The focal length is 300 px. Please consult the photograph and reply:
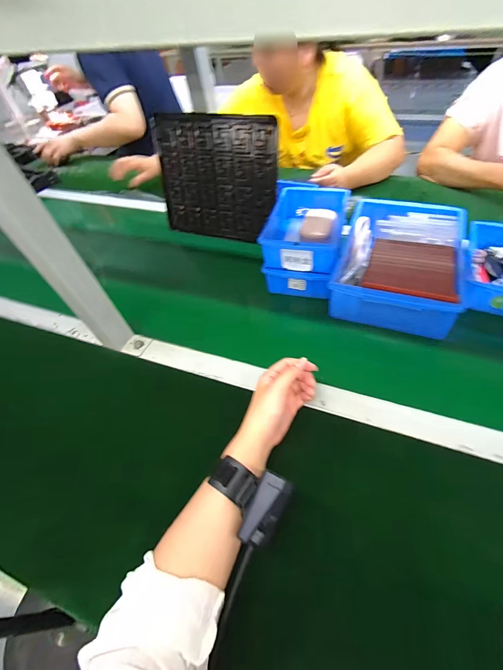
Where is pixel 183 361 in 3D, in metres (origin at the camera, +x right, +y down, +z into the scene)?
(-0.108, 0.044, 0.512)

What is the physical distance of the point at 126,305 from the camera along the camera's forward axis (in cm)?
66.0

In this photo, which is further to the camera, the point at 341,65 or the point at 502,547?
the point at 341,65

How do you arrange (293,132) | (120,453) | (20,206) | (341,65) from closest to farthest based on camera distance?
(20,206)
(120,453)
(341,65)
(293,132)

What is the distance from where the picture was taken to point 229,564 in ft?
0.99

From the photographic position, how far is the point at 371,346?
2.578ft

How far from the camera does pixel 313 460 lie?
369mm

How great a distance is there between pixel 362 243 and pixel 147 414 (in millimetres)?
547

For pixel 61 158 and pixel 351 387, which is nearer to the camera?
pixel 351 387

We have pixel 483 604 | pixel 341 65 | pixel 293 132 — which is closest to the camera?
pixel 483 604

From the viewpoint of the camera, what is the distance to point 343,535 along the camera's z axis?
13.20 inches

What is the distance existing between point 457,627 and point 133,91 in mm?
1570

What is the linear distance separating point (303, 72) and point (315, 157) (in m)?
0.21

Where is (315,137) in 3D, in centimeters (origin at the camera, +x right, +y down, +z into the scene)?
(20.7, -61.6, 92.4)

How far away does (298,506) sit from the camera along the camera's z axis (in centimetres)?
34.9

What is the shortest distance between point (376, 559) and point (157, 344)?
0.44m

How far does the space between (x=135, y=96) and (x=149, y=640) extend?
1462mm

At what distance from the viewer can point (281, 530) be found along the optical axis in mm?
335

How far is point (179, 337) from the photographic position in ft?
2.25

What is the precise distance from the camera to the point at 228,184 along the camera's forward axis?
694mm

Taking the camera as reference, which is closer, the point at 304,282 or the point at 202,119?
the point at 304,282

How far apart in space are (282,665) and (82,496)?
1.129 ft

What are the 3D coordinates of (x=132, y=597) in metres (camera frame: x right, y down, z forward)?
(-0.103, 0.233, 0.277)
